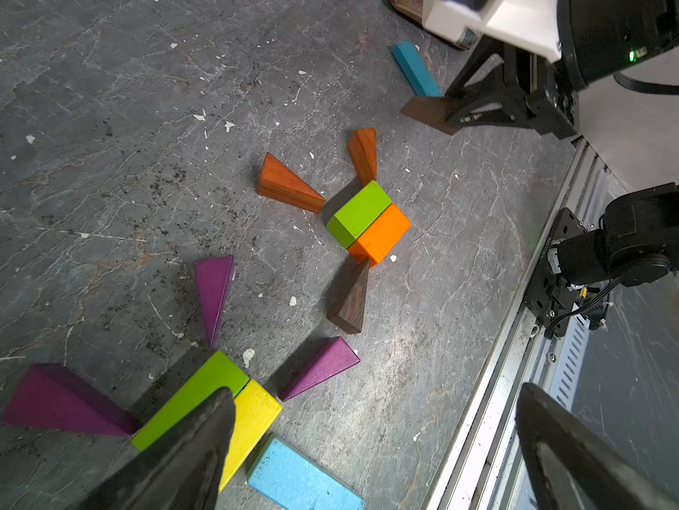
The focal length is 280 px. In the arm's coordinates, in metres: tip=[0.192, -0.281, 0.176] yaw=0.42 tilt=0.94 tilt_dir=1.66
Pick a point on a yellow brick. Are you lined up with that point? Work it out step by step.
Yellow brick: pixel (259, 408)
Spot straight below the gripper: (302, 387)
Gap right in the image ≈ -0.027 m
Gap up in the image ≈ -0.011 m
Image right, in the arm's axes = (cos(yaw), sin(yaw)) = (cos(0.42), sin(0.42)) = (0.913, 0.408)
Image up, in the arm's axes = (-sin(yaw), cos(yaw)) = (-0.408, 0.913)
Move = gap right × image right + gap up × image up = -0.027 × (0.913, 0.408) + (-0.011) × (-0.408, 0.913) = (-0.020, -0.021) m
Target = tip + move = (0.192, -0.281) + (-0.020, -0.021) = (0.172, -0.302) m
Distance to move = √((-0.020)² + (-0.021)²) = 0.029 m
Lined up (within 0.02 m)? 0.029 ≥ 0.02, so no
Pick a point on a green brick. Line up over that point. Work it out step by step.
Green brick: pixel (355, 216)
Spot straight below the gripper: (302, 387)
Gap right in the image ≈ 0.035 m
Gap up in the image ≈ 0.135 m
Image right, in the arm's axes = (cos(yaw), sin(yaw)) = (cos(0.42), sin(0.42)) = (0.913, 0.408)
Image up, in the arm's axes = (-sin(yaw), cos(yaw)) = (-0.408, 0.913)
Move = gap right × image right + gap up × image up = 0.035 × (0.913, 0.408) + 0.135 × (-0.408, 0.913) = (-0.023, 0.138) m
Target = tip + move = (0.192, -0.281) + (-0.023, 0.138) = (0.169, -0.143) m
Distance to move = √((-0.023)² + 0.138²) = 0.140 m
Lined up already (within 0.02 m)? 0.140 ≥ 0.02, so no
